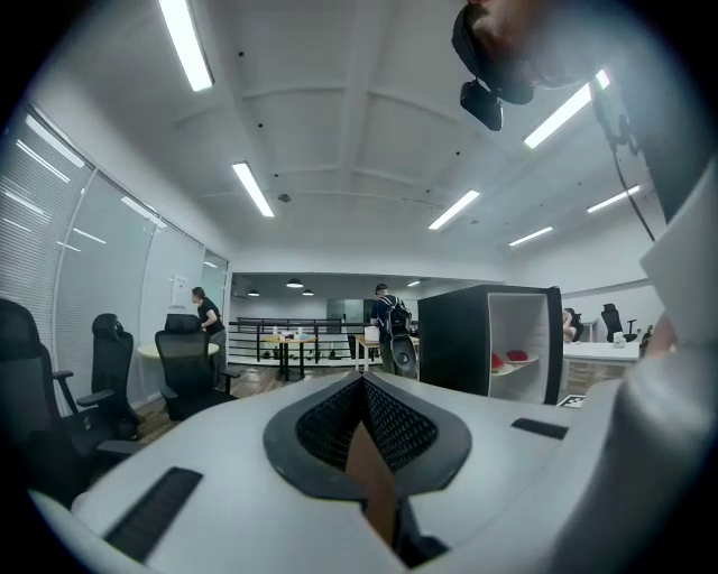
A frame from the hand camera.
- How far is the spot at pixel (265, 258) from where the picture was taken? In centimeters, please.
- about 357.9cm
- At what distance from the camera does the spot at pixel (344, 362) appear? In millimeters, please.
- about 3875mm
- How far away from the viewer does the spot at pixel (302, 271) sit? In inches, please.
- about 146.3in
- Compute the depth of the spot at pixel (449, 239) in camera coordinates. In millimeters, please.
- about 4502mm
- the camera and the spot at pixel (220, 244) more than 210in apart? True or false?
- false
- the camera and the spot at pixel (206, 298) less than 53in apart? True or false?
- false
